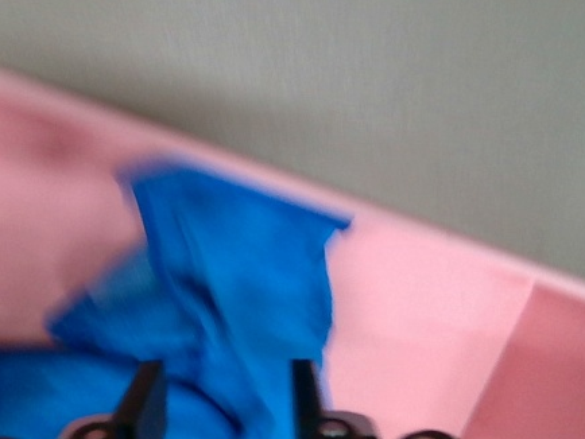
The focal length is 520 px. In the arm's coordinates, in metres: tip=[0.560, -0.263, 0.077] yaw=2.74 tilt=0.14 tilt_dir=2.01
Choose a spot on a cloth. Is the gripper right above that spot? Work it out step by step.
Cloth: pixel (231, 291)
Going straight down, the gripper lands at: (220, 330)
Error right in the picture ≈ 0.005 m
Error up in the picture ≈ 0.016 m
Picture right, in the arm's axes = (cos(yaw), sin(yaw)) = (cos(2.74), sin(2.74)) = (-0.920, 0.391)
Picture up, in the arm's axes = (-sin(yaw), cos(yaw)) = (-0.391, -0.920)
Move = error right × picture right + error up × picture up = 0.005 × (-0.920, 0.391) + 0.016 × (-0.391, -0.920) = (-0.011, -0.013) m
New position = tip + move = (0.560, -0.263) + (-0.011, -0.013) = (0.549, -0.276) m
Length of the move = √((-0.011)² + (-0.013)²) = 0.017 m
Lined up (within 0.02 m)? 0.017 < 0.02, so yes
